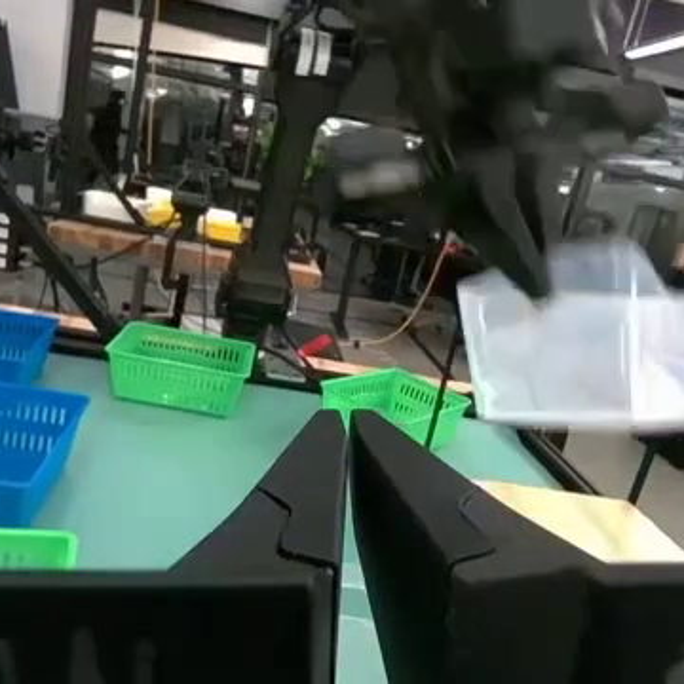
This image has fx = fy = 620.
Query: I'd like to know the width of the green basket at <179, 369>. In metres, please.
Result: 0.140 m
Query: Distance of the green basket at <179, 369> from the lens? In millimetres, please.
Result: 636 mm
